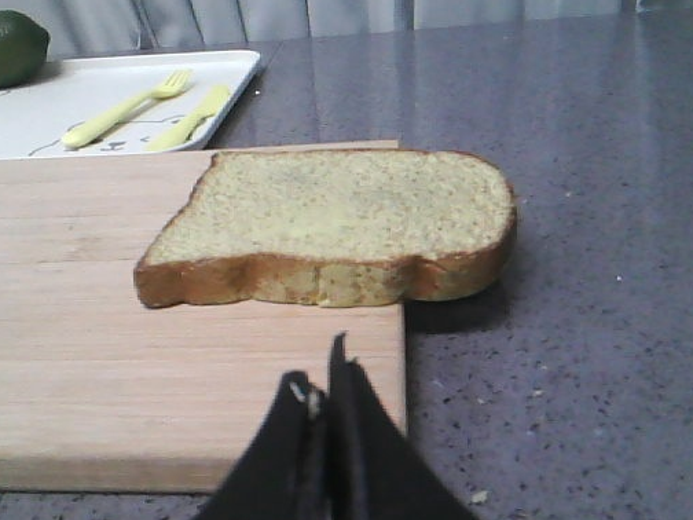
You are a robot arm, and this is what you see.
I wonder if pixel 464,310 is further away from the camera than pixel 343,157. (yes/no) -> No
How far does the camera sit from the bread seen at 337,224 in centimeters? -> 26.8
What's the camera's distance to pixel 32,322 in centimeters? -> 25.1
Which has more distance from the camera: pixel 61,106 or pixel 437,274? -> pixel 61,106
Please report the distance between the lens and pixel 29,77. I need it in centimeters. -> 61.6
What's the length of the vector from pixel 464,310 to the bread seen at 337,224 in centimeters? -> 6.0
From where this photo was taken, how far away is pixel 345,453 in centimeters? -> 8.7
